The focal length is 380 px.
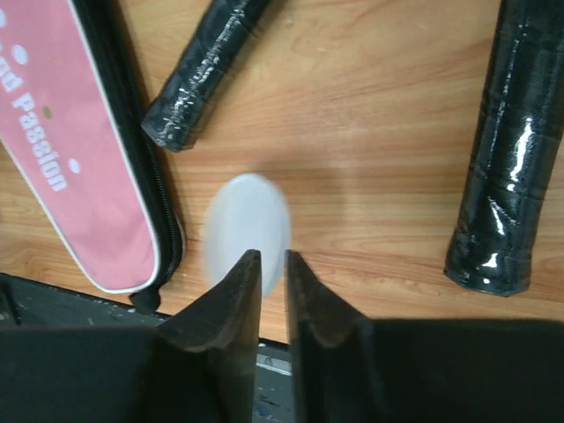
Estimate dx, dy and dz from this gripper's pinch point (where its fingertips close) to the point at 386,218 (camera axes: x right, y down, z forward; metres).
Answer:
(0.059, -0.014, 0.034)

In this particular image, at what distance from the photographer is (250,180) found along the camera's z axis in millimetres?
198

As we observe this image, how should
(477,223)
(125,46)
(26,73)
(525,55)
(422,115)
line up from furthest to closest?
(26,73), (125,46), (422,115), (477,223), (525,55)

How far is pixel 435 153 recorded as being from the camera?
162 mm

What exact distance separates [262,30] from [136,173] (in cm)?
11.2

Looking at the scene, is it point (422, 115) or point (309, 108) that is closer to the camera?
point (422, 115)

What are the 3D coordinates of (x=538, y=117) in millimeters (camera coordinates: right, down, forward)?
(80, -29, 117)

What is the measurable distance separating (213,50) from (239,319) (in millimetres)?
131

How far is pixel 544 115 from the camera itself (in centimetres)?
11.6

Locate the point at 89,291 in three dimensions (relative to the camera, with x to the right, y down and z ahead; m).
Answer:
(-0.176, 0.073, 0.341)

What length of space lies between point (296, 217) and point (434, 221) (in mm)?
70

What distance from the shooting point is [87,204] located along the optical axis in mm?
261

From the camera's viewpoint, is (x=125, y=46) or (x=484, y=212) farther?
(x=125, y=46)

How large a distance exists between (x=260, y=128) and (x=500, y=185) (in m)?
0.115

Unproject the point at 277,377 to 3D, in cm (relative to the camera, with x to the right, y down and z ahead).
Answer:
(-0.3, 11.3, 25.8)

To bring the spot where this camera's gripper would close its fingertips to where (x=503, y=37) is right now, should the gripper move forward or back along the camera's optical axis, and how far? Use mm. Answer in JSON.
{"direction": "back", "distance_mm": 33}

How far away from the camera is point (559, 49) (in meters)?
0.110

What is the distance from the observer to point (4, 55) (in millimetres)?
242

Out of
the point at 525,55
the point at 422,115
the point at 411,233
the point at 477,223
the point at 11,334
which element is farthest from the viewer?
the point at 411,233

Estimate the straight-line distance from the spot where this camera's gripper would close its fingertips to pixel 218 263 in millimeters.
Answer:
66

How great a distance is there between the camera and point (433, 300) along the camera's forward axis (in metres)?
0.187

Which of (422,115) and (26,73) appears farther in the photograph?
(26,73)

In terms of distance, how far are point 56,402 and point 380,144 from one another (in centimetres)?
16.2

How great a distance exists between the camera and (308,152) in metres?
0.190

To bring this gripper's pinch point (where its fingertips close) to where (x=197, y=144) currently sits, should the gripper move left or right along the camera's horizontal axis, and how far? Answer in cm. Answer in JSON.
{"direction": "left", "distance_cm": 4.1}

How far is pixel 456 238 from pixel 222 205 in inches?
4.58

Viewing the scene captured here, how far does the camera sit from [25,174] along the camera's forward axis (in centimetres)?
27.2
